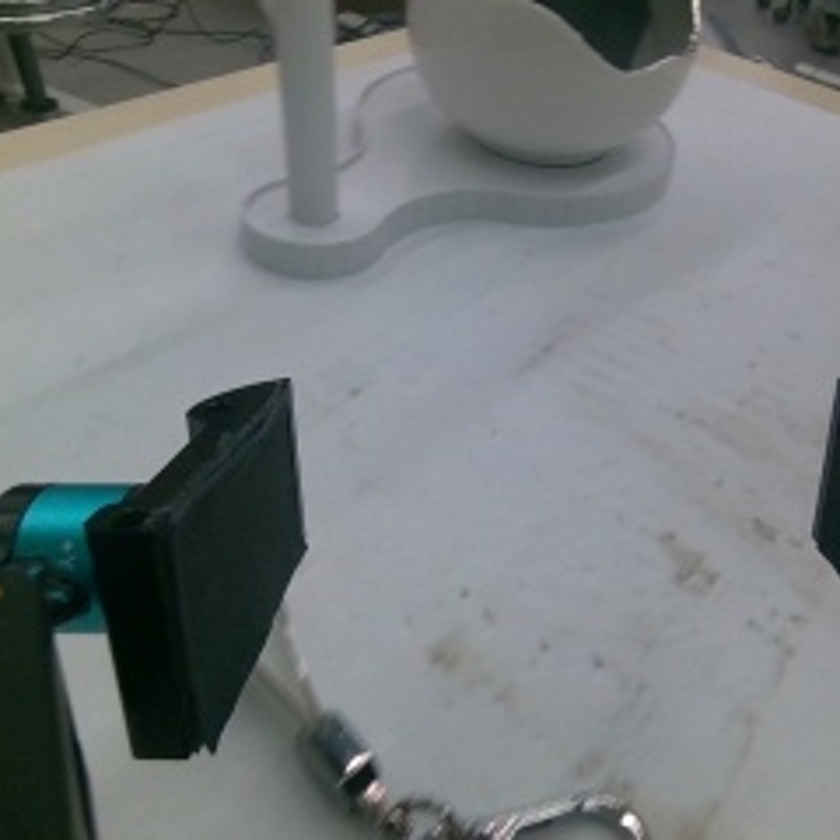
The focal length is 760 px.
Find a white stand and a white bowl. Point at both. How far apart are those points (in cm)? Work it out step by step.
White stand: pixel (425, 180), depth ≈ 34.2 cm
White bowl: pixel (551, 99), depth ≈ 32.1 cm
Offset in the image plane ≈ 6.2 cm
Depth offset = 34.2 - 32.1 = 2.1 cm
Straight-line distance = sqrt(offset in the image plane^2 + depth offset^2) = sqrt(6.2^2 + 2.1^2) = 6.5 cm
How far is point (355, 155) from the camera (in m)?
0.349
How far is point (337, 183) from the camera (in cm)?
30.5
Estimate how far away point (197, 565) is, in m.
0.074
